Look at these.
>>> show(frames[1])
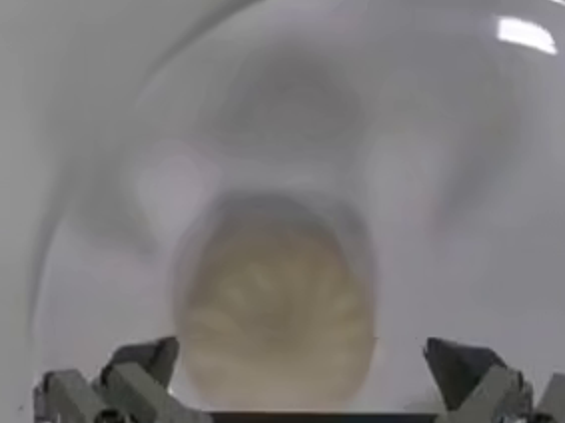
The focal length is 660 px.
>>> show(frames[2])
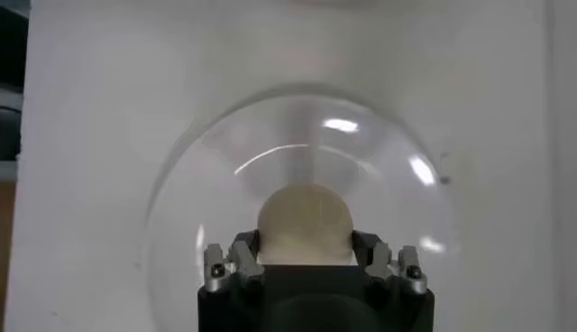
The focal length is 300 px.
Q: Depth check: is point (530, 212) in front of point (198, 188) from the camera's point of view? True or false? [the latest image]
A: false
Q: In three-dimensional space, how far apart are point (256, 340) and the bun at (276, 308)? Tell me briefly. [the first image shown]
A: approx 0.015 meters
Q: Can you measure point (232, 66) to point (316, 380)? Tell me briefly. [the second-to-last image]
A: About 0.131 meters, straight-line.
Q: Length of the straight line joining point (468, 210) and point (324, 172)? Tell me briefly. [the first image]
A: roughly 0.063 meters
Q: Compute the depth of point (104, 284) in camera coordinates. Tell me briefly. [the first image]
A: About 0.260 meters.
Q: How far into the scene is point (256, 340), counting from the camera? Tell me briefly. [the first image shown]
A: I'd say 0.266 meters.
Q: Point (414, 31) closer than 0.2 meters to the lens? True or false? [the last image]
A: false
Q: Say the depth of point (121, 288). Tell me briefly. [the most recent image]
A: Looks like 0.288 meters.
